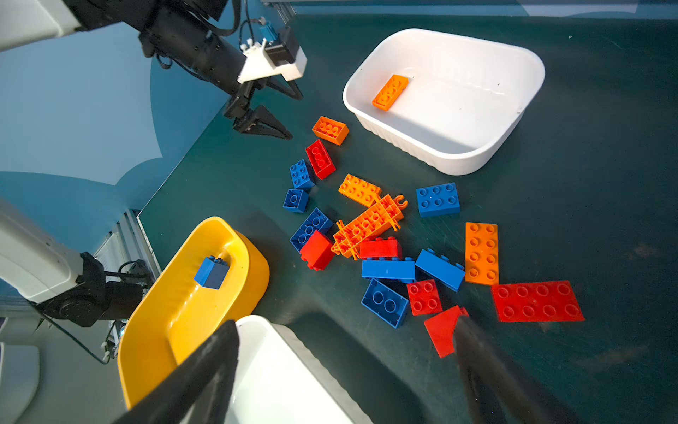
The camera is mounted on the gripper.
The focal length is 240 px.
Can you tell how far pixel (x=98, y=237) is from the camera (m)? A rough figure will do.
0.66 metres
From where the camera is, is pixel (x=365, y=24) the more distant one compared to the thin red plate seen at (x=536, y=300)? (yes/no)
yes
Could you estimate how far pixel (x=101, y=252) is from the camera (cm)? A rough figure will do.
64 centimetres
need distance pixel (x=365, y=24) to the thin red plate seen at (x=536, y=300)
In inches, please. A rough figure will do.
23 inches
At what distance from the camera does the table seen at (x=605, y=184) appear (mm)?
253 millimetres
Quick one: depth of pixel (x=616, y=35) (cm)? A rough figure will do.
31 centimetres
